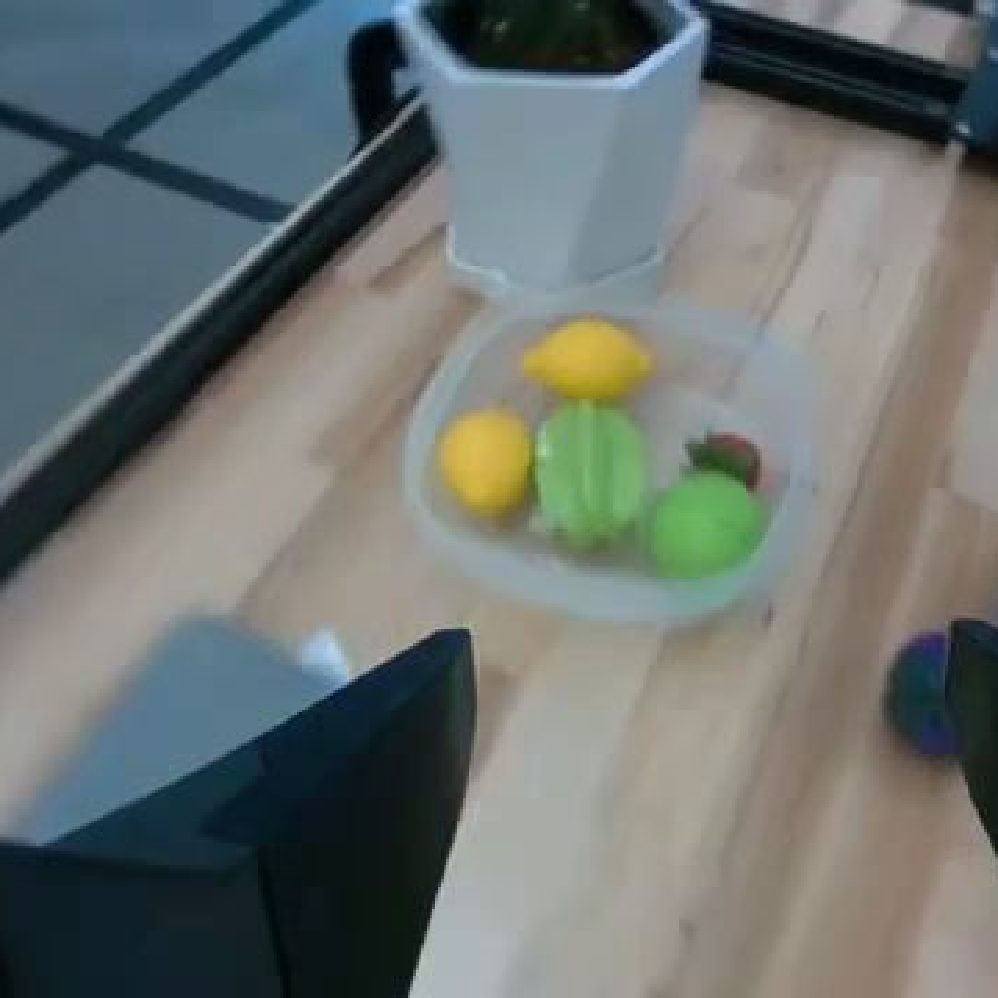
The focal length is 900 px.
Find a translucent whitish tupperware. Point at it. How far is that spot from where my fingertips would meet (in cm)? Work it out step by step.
Where the fingertips would meet: at (704, 666), depth ≈ 11.0 cm
Translucent whitish tupperware: at (727, 386), depth ≈ 47.8 cm
Ahead = object depth - fingertip depth = 47.8 - 11.0 = 36.8 cm
Right of the fingertips ≈ 4.7 cm
Down from the fingertips ≈ -8.4 cm
Distance = sqrt(ahead^2 + right^2 + down^2) = sqrt(36.8^2 + 4.7^2 + (-8.4)^2) = 38.0 cm
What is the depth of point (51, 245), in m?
1.745
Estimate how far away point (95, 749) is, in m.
0.339
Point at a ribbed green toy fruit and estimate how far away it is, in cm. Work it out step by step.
Location: (591, 469)
Opposite edges: (536, 474), (644, 474)
Span in the image = 644 - 536 = 108 px
Physical span ≈ 4.6 cm
Depth = focal length * physical span / span in the image = 900 * 4.6 / 108 = 38.3 cm
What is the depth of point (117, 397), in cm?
43.3
